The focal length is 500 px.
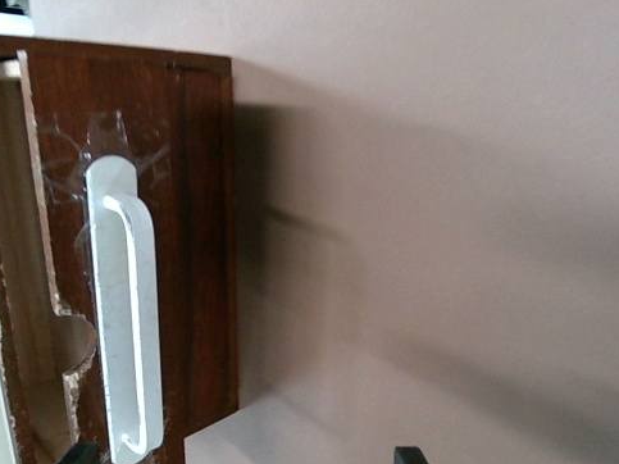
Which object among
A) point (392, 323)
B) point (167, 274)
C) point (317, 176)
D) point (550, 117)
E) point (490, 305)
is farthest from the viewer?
point (167, 274)

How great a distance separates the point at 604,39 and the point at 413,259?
155 mm

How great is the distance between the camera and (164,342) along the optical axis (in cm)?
42.7

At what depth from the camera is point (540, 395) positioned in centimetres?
28.7

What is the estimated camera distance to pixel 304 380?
0.43 m

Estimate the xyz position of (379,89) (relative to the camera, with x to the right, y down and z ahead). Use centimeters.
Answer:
(4.5, -9.1, 33.1)

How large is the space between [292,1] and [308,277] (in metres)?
0.21

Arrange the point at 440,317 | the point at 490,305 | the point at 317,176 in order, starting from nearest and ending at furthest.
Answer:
the point at 490,305 < the point at 440,317 < the point at 317,176

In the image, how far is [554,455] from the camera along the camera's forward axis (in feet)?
0.94

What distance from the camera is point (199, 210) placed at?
1.404 feet

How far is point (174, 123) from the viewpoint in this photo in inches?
15.61

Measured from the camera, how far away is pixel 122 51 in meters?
0.36

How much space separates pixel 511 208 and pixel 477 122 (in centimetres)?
5.2

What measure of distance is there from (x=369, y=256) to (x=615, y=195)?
0.16 m

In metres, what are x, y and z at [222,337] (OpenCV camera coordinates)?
(-0.085, 0.103, 0.476)

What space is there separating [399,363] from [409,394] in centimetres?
2.3

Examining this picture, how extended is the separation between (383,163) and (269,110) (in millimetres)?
117

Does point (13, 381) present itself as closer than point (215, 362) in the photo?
Yes

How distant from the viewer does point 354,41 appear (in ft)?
1.11

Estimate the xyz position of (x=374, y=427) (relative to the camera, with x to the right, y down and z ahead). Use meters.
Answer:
(0.051, 0.153, 0.381)

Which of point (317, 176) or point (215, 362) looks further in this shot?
point (215, 362)

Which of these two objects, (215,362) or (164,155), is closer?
(164,155)

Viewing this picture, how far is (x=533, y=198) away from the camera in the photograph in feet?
0.90
